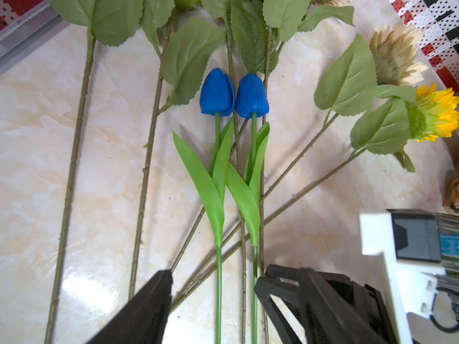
- left-right and up-down from the gripper axis to the thin leafy green stem at pixel (56, 290) (m; count right and up as positive): [-0.15, -0.07]
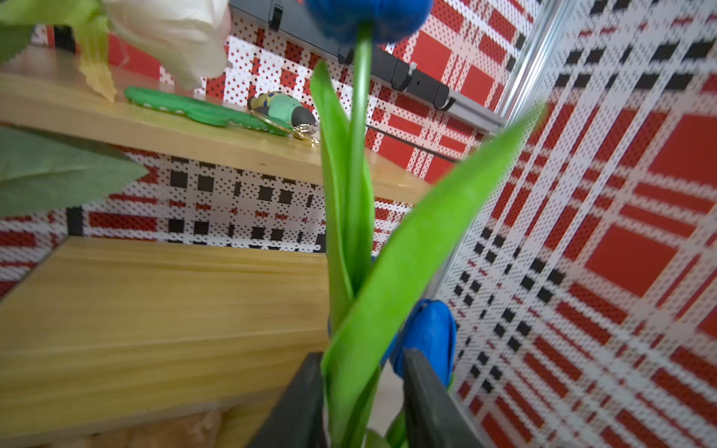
- left-right and up-down from the gripper axis to the green keychain at pixel (200, 111) (m; count right and up as positive): [-0.09, 0.08]
